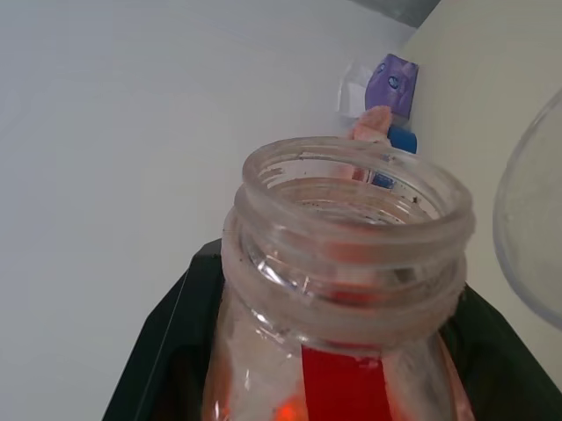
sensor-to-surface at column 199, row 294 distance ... 6.7 cm
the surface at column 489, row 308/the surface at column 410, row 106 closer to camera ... the surface at column 489, row 308
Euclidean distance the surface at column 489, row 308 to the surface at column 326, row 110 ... 61.5 cm
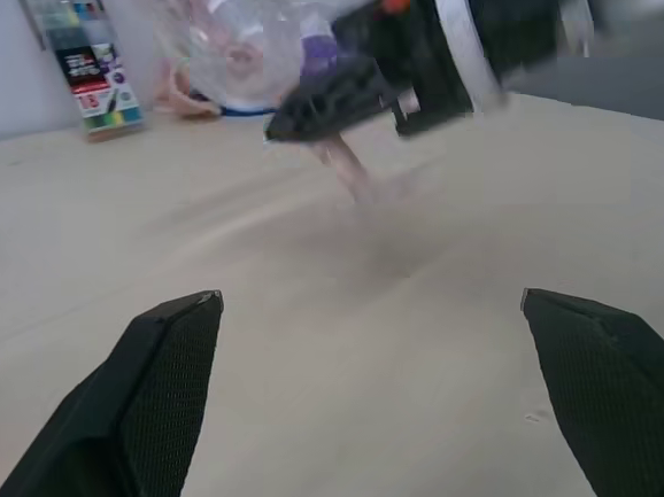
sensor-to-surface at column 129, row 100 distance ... 52.9 cm
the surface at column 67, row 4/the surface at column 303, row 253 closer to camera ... the surface at column 303, row 253
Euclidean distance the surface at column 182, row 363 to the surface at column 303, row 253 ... 23.1 cm
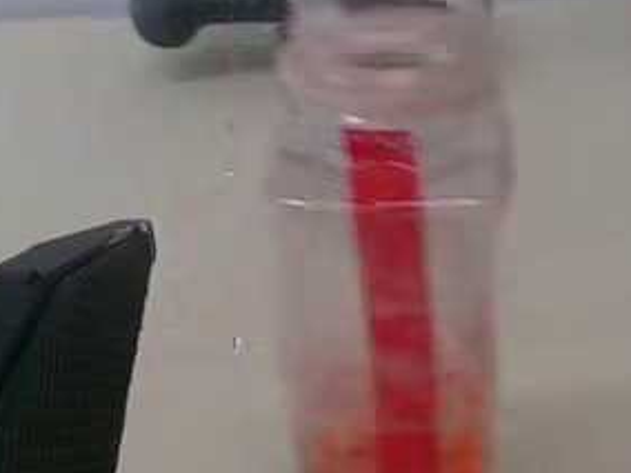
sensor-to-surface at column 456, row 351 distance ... 15.5 cm
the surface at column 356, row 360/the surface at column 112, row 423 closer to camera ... the surface at column 112, row 423
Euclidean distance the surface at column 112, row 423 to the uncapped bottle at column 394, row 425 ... 8.1 cm
